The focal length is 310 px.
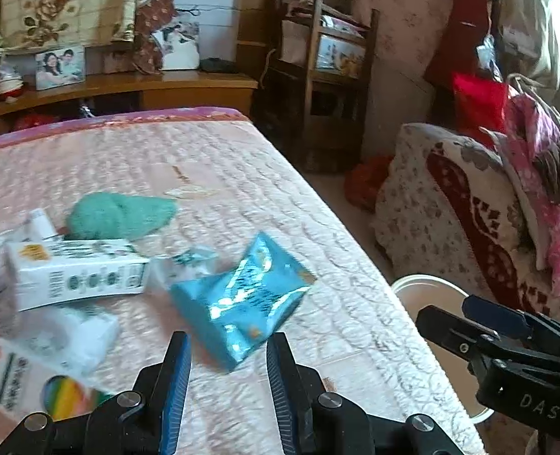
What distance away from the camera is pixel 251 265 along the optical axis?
27.1cm

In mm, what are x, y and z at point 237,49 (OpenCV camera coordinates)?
(-194, -1007, 1544)

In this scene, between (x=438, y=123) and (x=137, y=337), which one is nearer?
(x=137, y=337)

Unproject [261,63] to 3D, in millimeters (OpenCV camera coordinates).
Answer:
(-71, -946, 1614)

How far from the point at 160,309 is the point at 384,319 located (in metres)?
0.215

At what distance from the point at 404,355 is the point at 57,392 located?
283 mm

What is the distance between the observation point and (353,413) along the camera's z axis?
6.8 cm

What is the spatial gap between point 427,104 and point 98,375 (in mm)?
1790

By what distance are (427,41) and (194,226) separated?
1668 millimetres

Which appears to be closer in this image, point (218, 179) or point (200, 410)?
point (200, 410)

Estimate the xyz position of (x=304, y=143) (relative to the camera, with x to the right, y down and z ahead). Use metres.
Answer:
(0.122, -0.397, 1.435)

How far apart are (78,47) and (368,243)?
61.94 inches

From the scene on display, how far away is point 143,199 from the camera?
0.311 meters

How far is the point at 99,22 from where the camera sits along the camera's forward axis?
106.0 cm

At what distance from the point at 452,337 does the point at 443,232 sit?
2.466 feet

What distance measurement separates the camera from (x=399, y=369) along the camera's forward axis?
0.806 feet

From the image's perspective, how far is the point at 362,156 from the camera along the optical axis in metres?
1.610

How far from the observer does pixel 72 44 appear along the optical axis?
1065 millimetres

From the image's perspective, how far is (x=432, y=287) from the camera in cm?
49.6

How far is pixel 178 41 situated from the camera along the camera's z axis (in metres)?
1.372

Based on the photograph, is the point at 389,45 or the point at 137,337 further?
the point at 389,45

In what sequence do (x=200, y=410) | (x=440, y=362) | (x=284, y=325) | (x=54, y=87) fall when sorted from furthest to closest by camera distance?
(x=54, y=87) > (x=440, y=362) > (x=284, y=325) > (x=200, y=410)

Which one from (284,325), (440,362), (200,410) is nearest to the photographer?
(200,410)
